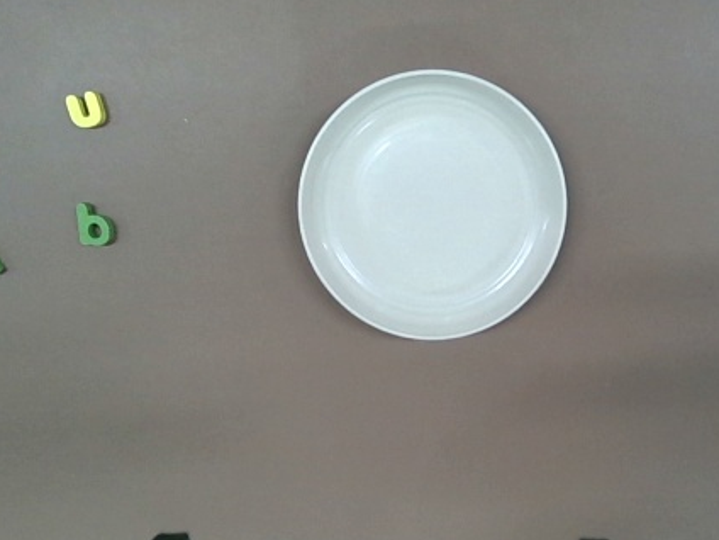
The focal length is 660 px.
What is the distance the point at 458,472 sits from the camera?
550 millimetres

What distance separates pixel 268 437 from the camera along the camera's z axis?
0.563 meters

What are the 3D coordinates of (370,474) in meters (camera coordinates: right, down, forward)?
(0.010, 0.177, 0.559)

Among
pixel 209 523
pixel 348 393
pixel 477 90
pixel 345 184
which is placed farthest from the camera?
pixel 209 523

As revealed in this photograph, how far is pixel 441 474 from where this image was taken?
55.2 cm

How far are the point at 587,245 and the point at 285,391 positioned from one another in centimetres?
27.4

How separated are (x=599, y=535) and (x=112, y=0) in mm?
580

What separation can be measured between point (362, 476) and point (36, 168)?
0.357 meters

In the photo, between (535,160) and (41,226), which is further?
(41,226)

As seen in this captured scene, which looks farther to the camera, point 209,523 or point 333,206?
point 209,523

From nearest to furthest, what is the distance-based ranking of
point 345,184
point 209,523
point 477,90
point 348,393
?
point 477,90 → point 345,184 → point 348,393 → point 209,523

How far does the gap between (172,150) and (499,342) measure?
0.295 meters

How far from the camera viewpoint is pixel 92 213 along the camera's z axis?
53.9 centimetres

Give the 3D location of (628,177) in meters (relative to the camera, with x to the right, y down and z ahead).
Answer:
(0.206, -0.071, 0.489)

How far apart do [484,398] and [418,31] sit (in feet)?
0.953

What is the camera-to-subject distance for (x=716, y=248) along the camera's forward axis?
49.1 cm

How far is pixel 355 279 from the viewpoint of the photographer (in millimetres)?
518

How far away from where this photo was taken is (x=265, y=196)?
52.4 centimetres

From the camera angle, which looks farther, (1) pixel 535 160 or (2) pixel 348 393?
(2) pixel 348 393

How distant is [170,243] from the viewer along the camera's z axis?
540 mm

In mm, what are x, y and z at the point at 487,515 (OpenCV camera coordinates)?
(112, 215, 555)

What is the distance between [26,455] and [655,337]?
0.545 metres

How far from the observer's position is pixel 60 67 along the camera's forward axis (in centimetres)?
52.2
